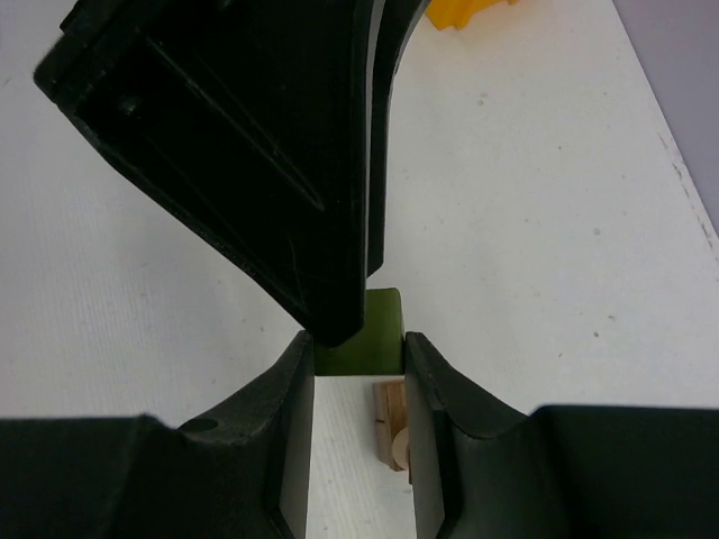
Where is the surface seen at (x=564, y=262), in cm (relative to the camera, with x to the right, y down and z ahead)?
(18.1, -1.3, 40.7)

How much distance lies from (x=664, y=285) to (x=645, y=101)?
211mm

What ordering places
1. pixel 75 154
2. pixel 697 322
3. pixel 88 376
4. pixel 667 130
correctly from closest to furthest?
pixel 88 376, pixel 75 154, pixel 697 322, pixel 667 130

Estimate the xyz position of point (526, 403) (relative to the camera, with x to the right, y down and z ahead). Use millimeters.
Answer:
(131, 106, 366)

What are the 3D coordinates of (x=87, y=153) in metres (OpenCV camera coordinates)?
(-0.222, -0.097, 0.344)

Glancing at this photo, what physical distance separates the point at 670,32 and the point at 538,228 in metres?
0.329

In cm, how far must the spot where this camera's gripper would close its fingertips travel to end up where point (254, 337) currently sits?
21.2

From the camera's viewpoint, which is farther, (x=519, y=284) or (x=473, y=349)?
(x=519, y=284)

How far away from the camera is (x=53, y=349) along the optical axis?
307 millimetres

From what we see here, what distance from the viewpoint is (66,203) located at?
333 mm

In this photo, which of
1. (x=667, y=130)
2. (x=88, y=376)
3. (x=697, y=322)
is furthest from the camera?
(x=667, y=130)

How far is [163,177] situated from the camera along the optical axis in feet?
0.318

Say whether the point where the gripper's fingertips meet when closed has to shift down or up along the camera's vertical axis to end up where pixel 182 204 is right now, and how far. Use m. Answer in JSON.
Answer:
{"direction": "up", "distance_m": 0.034}

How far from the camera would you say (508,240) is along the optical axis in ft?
1.309

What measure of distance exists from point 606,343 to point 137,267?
15.77 inches

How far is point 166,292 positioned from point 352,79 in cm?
29.0

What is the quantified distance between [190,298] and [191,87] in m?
0.273

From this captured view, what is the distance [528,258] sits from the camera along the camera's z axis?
399mm

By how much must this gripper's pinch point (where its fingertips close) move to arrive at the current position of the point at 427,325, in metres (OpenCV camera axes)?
(0.050, 0.022, 0.213)

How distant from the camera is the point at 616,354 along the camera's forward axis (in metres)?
0.396

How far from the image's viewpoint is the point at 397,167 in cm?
39.0

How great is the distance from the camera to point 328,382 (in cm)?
10.2

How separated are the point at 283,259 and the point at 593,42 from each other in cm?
53.3

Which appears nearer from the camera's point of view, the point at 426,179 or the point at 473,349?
the point at 473,349

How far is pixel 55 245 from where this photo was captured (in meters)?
0.325

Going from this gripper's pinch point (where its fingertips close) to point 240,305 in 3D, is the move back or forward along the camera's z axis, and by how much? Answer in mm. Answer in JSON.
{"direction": "forward", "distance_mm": 195}

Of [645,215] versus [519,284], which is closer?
[519,284]
